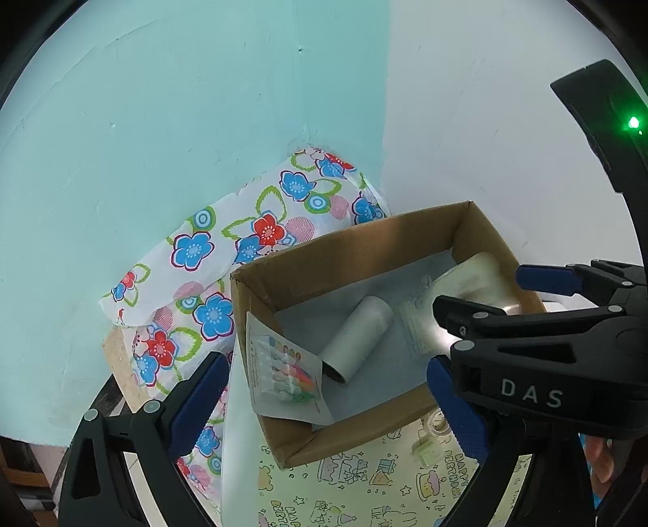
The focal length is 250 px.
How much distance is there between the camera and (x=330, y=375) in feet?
0.852

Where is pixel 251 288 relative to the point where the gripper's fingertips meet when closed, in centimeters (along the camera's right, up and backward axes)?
(-6.1, 2.1, -7.5)

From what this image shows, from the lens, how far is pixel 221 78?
0.271 m

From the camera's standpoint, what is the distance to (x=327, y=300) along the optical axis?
0.928ft

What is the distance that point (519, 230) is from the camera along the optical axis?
0.330 m

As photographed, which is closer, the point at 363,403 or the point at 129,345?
the point at 363,403

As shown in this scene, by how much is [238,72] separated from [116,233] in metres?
0.336

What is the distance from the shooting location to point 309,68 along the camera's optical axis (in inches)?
13.29

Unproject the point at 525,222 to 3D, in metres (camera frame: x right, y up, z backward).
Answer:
(0.343, 0.085, -0.312)

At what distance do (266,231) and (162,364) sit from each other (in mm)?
295

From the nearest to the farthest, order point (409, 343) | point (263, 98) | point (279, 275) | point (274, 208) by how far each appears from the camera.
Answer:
1. point (279, 275)
2. point (409, 343)
3. point (263, 98)
4. point (274, 208)

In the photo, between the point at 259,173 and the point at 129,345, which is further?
the point at 259,173

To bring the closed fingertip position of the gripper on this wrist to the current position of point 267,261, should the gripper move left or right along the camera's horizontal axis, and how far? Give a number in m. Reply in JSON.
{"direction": "left", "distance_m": 0.044}

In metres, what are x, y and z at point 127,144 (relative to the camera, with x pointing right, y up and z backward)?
(-0.288, 0.189, -0.244)

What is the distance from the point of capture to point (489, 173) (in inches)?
13.01

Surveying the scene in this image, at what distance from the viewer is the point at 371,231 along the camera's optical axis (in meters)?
0.212

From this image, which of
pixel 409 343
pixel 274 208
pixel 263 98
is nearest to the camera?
pixel 409 343

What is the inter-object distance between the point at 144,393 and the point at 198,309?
0.607 feet

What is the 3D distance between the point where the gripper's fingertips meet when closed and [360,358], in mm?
140

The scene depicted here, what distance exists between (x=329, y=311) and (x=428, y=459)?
0.233m

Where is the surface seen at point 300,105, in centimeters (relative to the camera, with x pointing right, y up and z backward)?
(-4.3, 31.6, -39.2)

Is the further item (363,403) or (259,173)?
(259,173)

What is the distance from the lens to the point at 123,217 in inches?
12.36

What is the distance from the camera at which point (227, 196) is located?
0.439m

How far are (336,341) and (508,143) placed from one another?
384 mm

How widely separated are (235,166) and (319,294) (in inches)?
11.92

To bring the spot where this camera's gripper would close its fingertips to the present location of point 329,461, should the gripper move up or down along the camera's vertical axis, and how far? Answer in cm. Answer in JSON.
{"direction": "down", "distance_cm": 18.9}
